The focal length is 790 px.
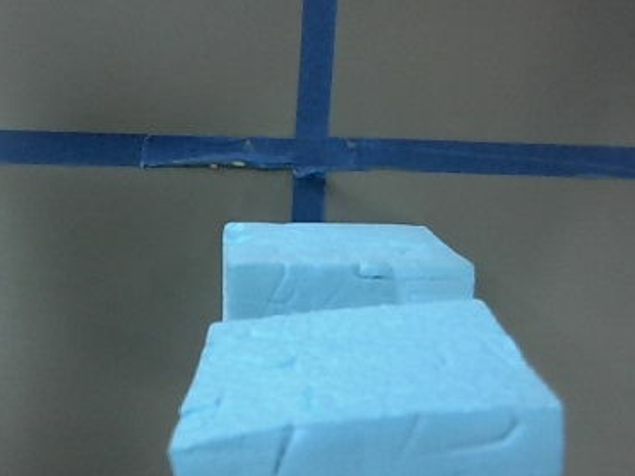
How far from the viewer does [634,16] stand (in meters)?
0.240

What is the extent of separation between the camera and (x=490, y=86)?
24.0cm

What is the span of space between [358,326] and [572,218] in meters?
0.124

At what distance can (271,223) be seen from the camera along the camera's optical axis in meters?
0.241

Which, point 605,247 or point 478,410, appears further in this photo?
point 605,247

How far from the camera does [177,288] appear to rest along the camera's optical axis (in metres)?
0.243

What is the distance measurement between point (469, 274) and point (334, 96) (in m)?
0.070

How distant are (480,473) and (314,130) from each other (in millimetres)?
137

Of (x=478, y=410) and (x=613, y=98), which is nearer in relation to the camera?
(x=478, y=410)

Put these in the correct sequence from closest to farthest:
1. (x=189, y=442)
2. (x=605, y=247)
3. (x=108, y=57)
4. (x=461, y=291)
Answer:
1. (x=189, y=442)
2. (x=461, y=291)
3. (x=108, y=57)
4. (x=605, y=247)

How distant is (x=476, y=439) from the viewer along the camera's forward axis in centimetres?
12.0

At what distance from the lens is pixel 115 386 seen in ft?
0.809

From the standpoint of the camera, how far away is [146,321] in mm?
244

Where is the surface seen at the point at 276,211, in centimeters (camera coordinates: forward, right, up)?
(24.1, -1.3, 0.8)

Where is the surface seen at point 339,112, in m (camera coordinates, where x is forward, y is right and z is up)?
(0.237, 0.007, 0.038)

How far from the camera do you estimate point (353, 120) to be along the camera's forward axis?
0.238 metres

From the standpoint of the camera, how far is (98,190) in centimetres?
23.5

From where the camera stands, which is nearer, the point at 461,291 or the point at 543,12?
the point at 461,291

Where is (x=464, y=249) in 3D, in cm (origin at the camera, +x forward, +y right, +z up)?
(24.8, 4.6, -0.3)

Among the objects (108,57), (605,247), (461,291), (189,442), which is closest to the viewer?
(189,442)

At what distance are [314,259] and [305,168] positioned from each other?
0.051 meters

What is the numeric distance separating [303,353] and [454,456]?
3.3cm

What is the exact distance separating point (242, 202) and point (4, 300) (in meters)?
0.078
